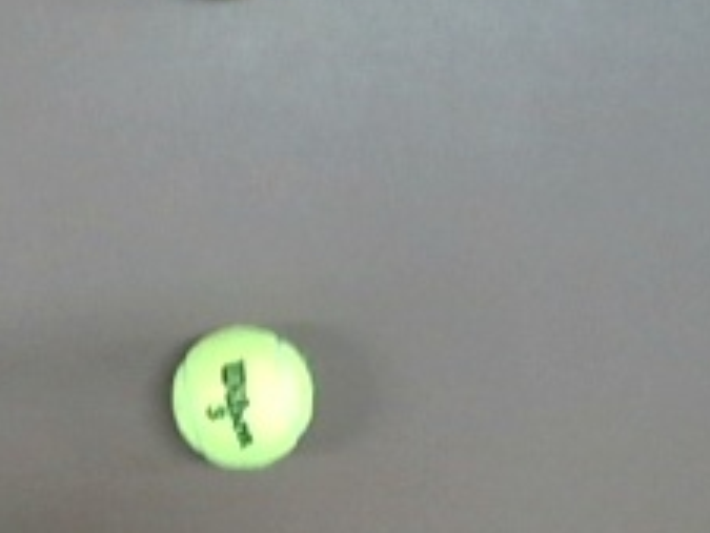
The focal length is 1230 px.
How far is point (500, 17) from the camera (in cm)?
59.7
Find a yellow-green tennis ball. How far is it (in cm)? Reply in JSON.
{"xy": [241, 383], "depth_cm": 57.8}
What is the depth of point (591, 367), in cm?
62.8
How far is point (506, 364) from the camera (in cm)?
62.9
